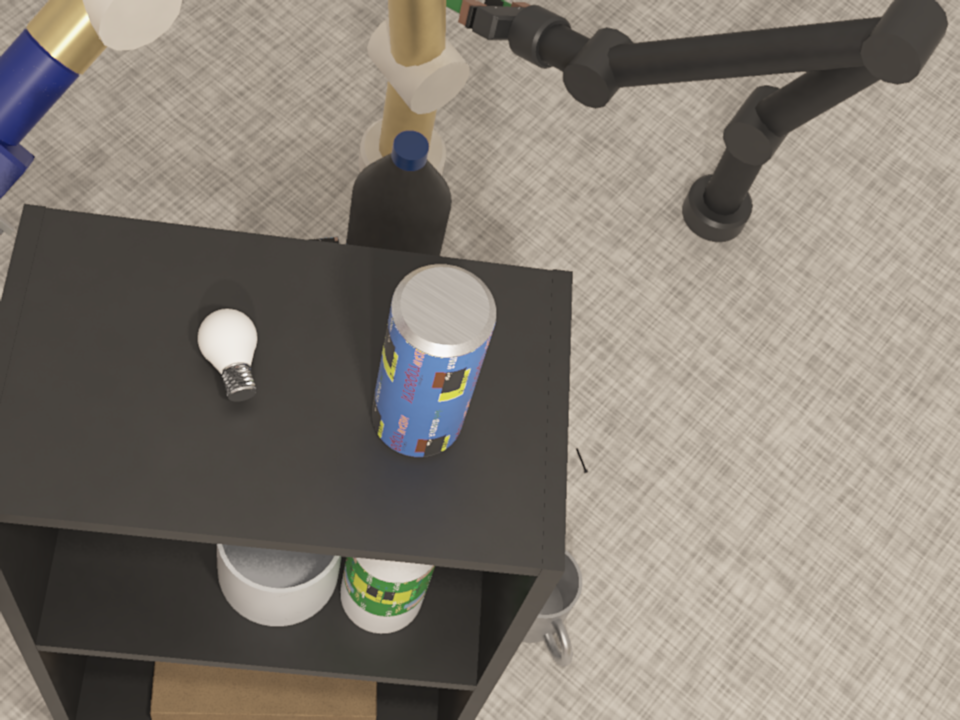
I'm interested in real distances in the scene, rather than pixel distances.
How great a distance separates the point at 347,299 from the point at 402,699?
1.753 ft

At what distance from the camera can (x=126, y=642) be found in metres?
1.013

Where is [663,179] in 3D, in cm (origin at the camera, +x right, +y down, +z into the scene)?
(20.4, -20.0, 160.1)

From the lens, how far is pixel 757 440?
1468 mm

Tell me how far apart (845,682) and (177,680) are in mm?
619

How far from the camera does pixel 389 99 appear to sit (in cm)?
143.4

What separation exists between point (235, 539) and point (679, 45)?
76.3cm

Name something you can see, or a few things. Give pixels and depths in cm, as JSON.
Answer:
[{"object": "can", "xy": [431, 358], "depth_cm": 71.6}]

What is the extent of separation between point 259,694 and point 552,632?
27.3cm

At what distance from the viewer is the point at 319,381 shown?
84.1cm

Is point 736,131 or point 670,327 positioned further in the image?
point 670,327

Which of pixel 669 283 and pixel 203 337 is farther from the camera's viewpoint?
pixel 669 283

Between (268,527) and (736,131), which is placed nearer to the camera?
(268,527)

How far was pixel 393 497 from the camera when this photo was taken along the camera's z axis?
81.5 cm

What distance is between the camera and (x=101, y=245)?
0.861 m

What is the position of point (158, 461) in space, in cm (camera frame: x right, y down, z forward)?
(-17.9, 5.7, 80.4)

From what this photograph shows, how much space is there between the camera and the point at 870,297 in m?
1.569

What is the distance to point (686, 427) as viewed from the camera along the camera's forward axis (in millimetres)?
1463
